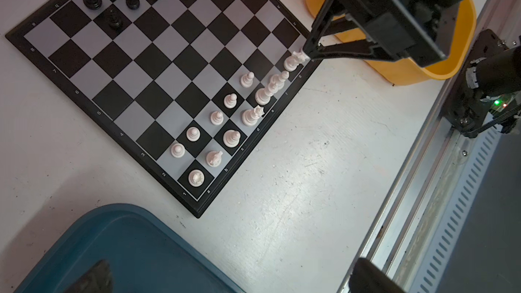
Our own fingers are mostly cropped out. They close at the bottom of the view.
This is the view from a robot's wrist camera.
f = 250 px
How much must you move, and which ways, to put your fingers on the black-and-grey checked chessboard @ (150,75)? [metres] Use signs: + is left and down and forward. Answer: [0.090, -0.014, 0.234]
